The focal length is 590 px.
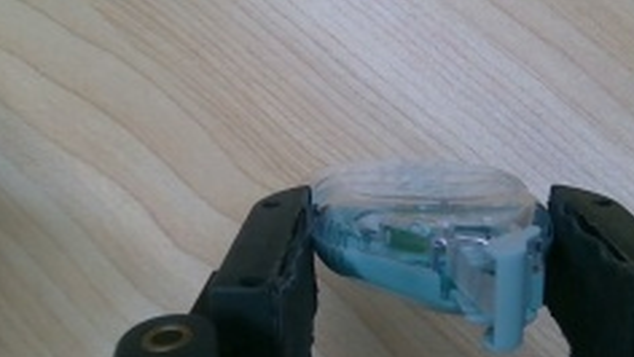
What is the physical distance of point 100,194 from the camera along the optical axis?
17.4cm

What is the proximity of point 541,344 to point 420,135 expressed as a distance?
6.7cm

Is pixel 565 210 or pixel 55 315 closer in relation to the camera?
pixel 565 210

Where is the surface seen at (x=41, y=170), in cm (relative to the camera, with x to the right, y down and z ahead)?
(-7.9, -0.2, 17.8)

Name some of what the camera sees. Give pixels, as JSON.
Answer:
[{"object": "small clear blue gadget", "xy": [431, 237]}]

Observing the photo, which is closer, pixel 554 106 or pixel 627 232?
pixel 627 232

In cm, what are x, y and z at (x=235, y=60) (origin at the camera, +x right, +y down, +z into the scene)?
(-2.4, -3.6, 18.1)

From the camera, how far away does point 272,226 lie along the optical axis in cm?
8.6

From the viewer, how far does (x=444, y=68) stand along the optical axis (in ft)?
0.569

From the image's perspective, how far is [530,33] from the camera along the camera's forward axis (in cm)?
17.3

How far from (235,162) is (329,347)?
2.32 inches

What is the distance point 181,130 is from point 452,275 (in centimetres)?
11.6

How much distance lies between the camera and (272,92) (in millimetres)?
177

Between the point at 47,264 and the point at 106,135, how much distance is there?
0.130 feet

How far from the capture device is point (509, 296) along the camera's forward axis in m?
0.077

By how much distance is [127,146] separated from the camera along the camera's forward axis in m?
0.177

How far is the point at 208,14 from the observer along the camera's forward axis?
0.187m
